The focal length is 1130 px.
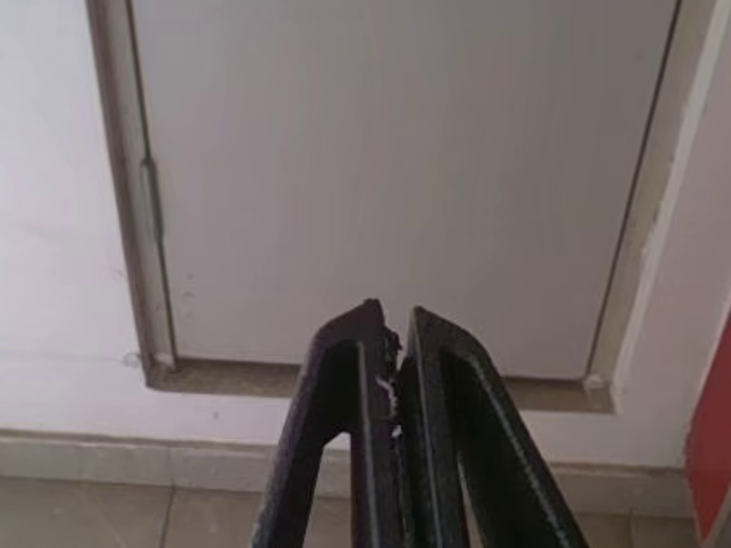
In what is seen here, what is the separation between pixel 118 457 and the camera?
4.625ft

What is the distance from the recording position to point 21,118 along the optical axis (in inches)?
43.21

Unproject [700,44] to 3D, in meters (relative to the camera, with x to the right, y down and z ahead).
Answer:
(0.298, -0.204, 1.056)

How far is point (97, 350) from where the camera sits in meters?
1.304

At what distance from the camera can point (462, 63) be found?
3.541 feet

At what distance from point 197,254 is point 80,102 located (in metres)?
0.231

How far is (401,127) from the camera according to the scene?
1126mm

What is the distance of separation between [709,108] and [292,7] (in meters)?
0.389

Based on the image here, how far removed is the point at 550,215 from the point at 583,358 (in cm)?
21.9

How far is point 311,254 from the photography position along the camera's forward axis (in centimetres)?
123.7

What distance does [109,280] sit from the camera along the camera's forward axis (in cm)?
123.0

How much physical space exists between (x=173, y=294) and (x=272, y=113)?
27.4 centimetres

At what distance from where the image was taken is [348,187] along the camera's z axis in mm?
1176

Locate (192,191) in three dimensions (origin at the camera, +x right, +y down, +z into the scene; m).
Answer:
(-0.184, -0.087, 1.185)

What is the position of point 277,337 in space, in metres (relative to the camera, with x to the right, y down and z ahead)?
(-0.107, 0.074, 1.324)

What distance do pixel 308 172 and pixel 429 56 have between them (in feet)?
0.578

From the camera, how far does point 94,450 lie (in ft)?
4.615
